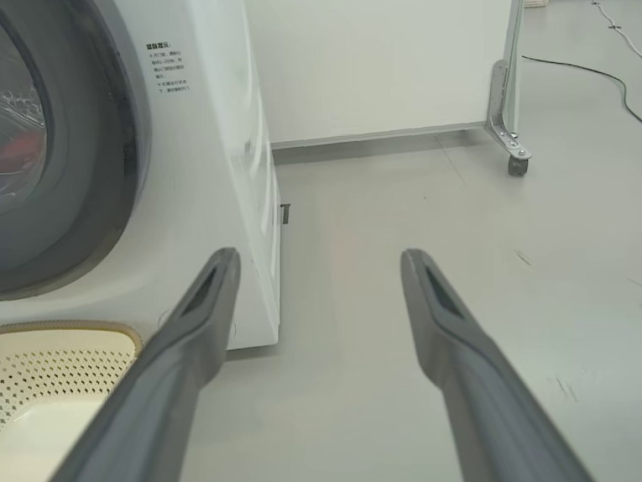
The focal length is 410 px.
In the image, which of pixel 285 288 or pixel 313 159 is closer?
pixel 285 288

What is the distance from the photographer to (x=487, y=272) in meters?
0.729

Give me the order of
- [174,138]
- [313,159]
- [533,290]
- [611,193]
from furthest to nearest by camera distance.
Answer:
1. [313,159]
2. [611,193]
3. [533,290]
4. [174,138]

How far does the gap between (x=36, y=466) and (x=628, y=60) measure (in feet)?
6.365

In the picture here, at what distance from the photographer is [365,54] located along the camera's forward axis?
35.08 inches

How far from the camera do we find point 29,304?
0.499m

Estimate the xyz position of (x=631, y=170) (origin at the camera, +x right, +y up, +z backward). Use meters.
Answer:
(0.690, 0.156, -0.931)

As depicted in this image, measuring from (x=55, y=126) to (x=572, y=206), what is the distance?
0.893 meters

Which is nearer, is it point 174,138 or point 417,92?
point 174,138

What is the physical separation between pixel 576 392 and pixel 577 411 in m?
0.029

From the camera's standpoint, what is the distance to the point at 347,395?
1.836 feet

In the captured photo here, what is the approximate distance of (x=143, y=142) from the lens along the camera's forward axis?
0.356 metres

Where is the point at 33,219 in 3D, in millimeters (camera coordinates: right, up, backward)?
(-287, 21, -397)

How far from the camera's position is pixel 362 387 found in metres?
0.567

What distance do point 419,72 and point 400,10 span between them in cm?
14.4

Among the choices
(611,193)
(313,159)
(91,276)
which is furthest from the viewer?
(313,159)

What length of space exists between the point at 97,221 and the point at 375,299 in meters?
0.445

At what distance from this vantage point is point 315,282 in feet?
2.391

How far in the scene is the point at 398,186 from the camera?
948 mm

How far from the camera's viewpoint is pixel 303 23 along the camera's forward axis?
83.6 centimetres

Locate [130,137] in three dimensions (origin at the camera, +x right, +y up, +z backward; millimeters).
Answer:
(-160, 87, -336)

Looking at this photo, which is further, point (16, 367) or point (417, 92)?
point (417, 92)

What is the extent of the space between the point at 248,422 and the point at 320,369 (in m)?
0.118
